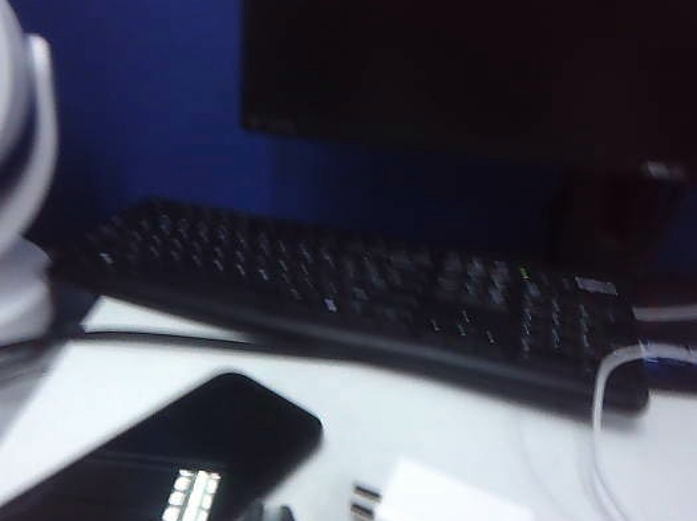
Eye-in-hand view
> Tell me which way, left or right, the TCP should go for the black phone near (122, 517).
left
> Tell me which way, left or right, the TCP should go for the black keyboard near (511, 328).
right
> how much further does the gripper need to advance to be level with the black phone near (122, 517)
12.4cm
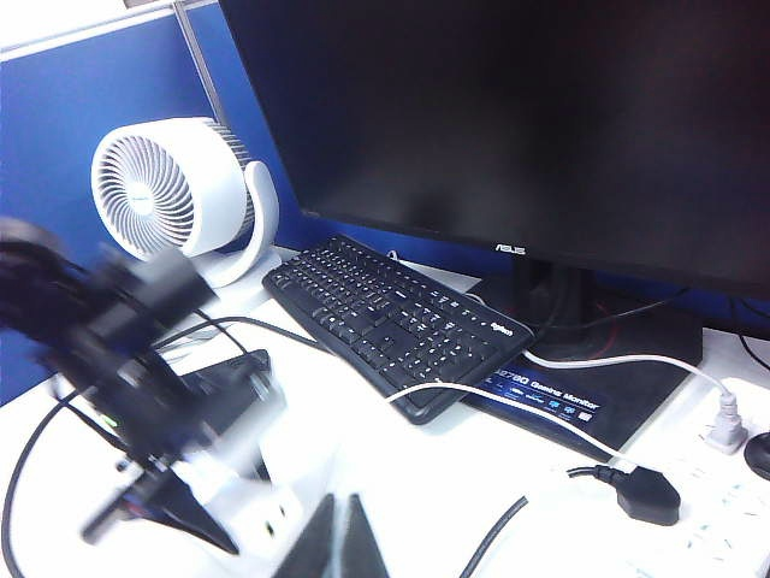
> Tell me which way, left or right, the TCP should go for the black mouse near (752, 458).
right
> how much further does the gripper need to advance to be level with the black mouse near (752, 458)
20.4cm
